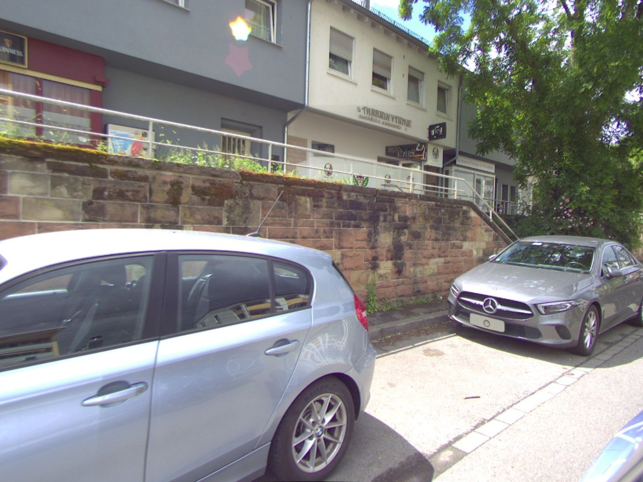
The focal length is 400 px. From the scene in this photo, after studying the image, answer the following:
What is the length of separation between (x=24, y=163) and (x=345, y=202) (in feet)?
12.6

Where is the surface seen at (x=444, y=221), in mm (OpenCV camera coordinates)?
(2329, -360, 7662)

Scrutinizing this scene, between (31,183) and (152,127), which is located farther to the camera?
(152,127)

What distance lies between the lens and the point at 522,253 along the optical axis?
24.2ft

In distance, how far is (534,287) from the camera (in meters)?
5.08

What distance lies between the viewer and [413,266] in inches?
279

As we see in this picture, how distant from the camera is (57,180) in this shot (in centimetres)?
350

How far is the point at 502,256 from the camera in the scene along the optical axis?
661 cm

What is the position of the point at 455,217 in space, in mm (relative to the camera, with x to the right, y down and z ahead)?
(2609, -450, 7872)

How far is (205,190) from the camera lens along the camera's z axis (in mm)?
4409

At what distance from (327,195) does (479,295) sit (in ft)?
8.14

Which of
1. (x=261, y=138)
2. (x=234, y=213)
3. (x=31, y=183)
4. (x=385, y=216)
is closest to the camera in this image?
(x=31, y=183)

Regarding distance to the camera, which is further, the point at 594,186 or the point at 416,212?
the point at 594,186

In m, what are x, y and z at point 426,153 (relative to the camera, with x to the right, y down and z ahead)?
(4.03, -3.27, 15.51)

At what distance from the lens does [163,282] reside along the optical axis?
3.15 meters

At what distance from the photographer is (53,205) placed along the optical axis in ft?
11.4

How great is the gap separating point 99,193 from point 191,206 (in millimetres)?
926

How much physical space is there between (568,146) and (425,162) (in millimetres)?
5124

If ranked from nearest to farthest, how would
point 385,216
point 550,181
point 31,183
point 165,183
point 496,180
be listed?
point 31,183 < point 165,183 < point 385,216 < point 550,181 < point 496,180

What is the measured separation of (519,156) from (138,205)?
13116mm

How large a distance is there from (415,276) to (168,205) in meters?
4.56

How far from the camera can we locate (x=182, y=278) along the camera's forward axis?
319 cm

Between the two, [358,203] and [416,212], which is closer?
[358,203]
